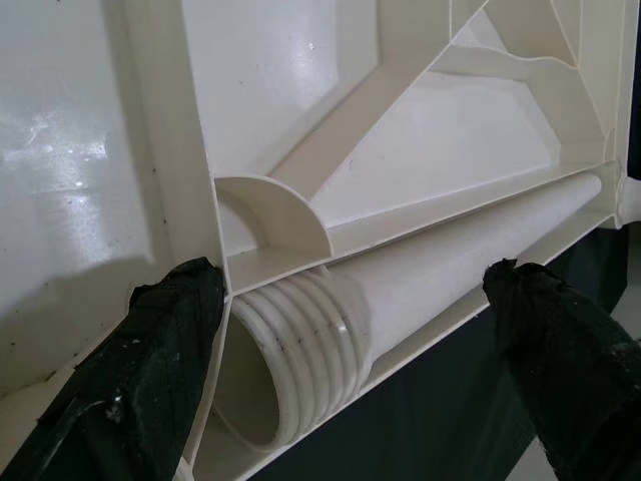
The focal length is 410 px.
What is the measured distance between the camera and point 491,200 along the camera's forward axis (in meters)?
0.211

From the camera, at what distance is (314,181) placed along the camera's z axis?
0.458ft

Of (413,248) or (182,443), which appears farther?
(413,248)

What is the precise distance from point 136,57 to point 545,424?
13.3 centimetres

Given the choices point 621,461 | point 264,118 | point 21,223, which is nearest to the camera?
point 621,461

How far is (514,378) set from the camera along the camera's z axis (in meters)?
0.089

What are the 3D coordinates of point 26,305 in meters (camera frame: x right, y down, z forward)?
(-0.075, 0.017, 0.103)

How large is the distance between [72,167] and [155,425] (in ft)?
0.247

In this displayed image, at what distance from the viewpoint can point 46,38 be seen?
101 mm

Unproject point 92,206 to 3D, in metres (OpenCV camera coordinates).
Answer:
(-0.063, -0.009, 0.112)

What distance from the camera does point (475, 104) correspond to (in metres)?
0.220

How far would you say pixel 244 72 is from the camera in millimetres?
135

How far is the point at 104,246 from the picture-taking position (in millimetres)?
114

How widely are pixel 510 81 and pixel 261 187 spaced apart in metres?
0.202

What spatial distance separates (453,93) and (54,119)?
0.567 feet

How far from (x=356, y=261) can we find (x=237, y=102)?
68 millimetres

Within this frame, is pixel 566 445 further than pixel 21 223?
No

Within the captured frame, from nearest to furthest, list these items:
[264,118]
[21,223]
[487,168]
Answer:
[21,223]
[264,118]
[487,168]

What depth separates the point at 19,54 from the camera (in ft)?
0.320

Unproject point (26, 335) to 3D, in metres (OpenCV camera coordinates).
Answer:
(-0.075, 0.025, 0.104)

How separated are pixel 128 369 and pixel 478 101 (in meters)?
0.220

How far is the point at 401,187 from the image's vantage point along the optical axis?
7.17 inches

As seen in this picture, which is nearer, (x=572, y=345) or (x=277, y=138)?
(x=572, y=345)
